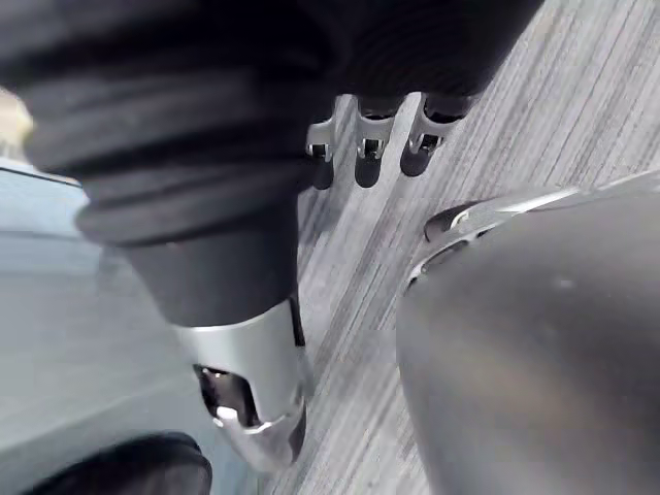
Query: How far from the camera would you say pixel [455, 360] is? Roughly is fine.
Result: It's about 0.08 m away.
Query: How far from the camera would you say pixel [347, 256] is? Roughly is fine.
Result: It's about 0.62 m away.
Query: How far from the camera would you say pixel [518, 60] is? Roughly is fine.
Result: It's about 0.52 m away.
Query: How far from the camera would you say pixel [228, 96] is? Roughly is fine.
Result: It's about 0.05 m away.
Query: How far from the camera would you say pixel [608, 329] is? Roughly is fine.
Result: It's about 0.06 m away.
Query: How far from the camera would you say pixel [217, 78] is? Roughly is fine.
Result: It's about 0.05 m away.
